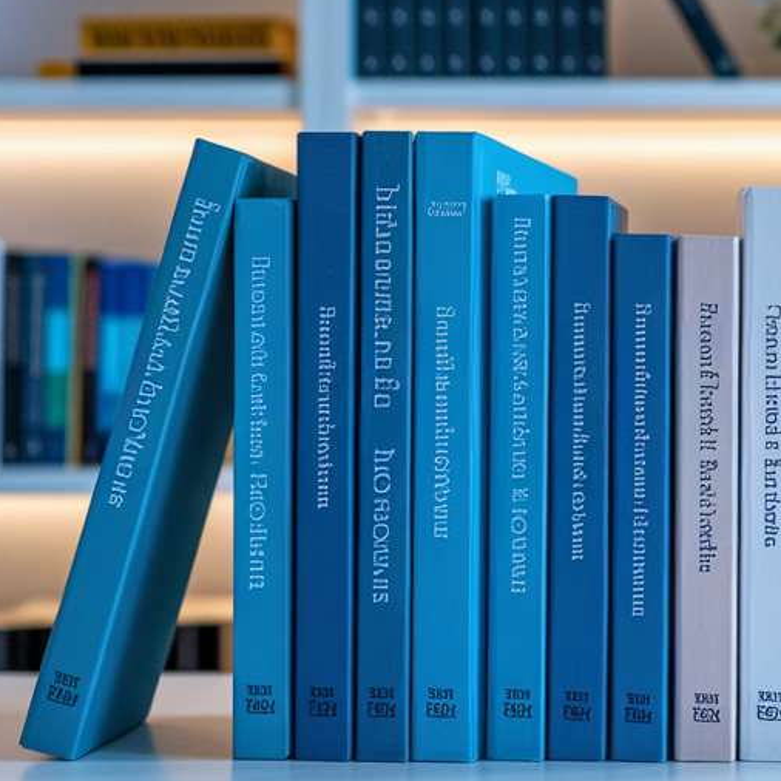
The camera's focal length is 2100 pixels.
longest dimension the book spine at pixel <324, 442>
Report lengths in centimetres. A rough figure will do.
24 centimetres or so.
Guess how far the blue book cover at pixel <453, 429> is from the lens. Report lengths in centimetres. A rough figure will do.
About 81 centimetres.
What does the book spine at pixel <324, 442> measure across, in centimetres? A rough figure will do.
Somewhere near 2 centimetres.
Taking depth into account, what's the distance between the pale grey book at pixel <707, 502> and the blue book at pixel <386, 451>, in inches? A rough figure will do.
Just about 5 inches.
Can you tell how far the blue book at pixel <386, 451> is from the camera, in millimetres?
814 millimetres, roughly.
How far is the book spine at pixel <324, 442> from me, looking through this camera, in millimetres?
About 818 millimetres from the camera.
